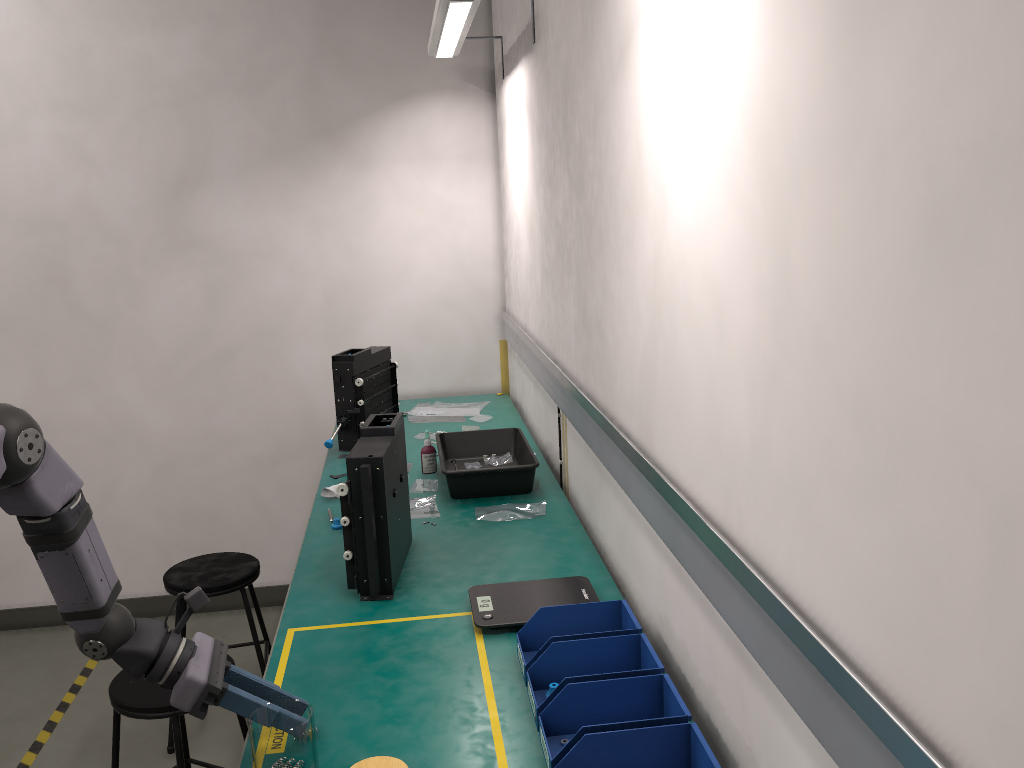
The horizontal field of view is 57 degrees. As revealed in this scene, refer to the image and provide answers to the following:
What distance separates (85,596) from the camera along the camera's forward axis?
1126mm

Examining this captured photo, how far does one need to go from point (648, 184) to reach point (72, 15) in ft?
8.281

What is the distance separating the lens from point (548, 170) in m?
2.251

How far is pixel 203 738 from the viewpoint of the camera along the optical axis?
265.8 centimetres

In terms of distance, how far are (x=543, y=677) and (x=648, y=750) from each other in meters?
0.258

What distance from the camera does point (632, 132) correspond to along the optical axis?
56.46 inches

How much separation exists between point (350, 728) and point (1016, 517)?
0.974 metres

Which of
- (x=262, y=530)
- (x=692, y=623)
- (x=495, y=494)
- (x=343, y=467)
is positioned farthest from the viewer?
(x=262, y=530)

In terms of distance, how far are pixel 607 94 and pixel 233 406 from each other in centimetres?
219.7

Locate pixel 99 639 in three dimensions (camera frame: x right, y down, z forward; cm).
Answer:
(-50.6, 31.3, 115.9)

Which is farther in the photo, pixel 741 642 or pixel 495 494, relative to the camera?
pixel 495 494

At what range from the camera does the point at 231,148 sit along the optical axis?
3203mm

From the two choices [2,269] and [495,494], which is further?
[2,269]

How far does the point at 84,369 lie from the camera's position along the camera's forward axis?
328.3cm

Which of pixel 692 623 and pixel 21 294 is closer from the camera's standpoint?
pixel 692 623

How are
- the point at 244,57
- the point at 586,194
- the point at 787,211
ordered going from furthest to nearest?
the point at 244,57 > the point at 586,194 > the point at 787,211

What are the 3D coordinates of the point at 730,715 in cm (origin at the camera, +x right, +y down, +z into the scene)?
(26.6, 40.4, 115.1)

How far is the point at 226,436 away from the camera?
3.384 m

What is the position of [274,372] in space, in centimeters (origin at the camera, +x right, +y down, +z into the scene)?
(-84.4, -4.1, 336.1)

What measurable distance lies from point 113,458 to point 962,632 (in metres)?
3.211

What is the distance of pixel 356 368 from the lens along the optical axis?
271.1 cm

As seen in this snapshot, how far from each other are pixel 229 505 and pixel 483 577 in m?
1.912

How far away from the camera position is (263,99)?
318.5 cm
